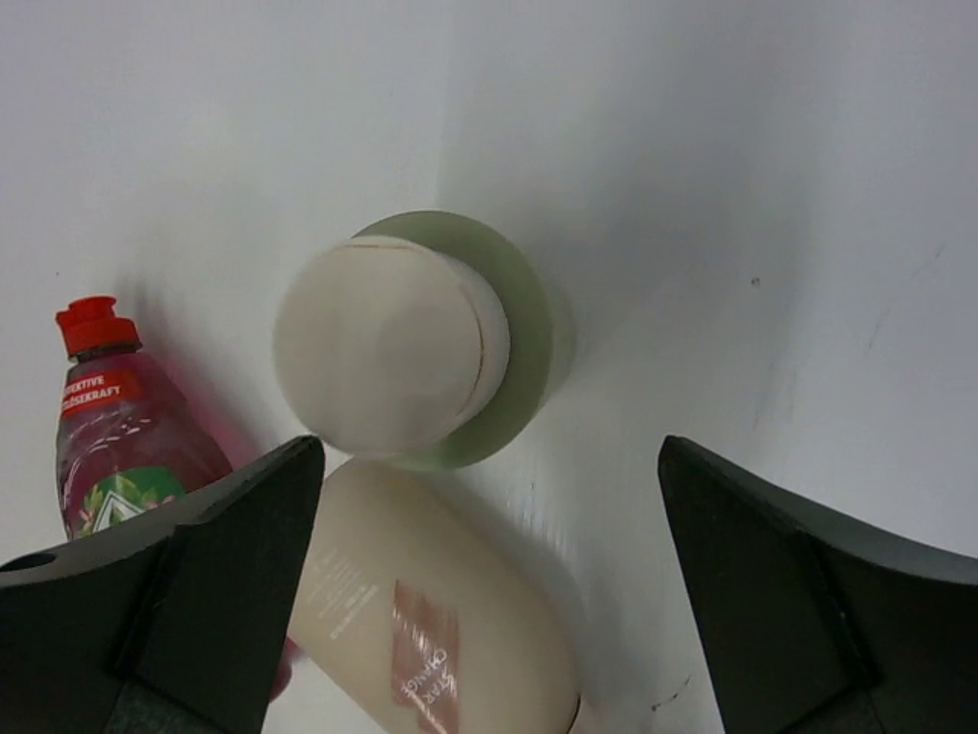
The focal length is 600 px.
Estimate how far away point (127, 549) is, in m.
0.08
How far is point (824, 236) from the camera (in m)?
0.25
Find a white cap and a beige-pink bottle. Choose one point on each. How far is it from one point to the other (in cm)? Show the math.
White cap: pixel (391, 332), depth ~ 12.2 cm
Beige-pink bottle: pixel (413, 612), depth ~ 22.9 cm
Gap in the image plane ~ 10.0 cm
Depth gap = 22.9 - 12.2 = 10.7 cm
Distance = sqrt(gap in the image plane**2 + depth gap**2) = sqrt(10.0**2 + 10.7**2) = 14.6 cm
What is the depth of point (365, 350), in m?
0.12
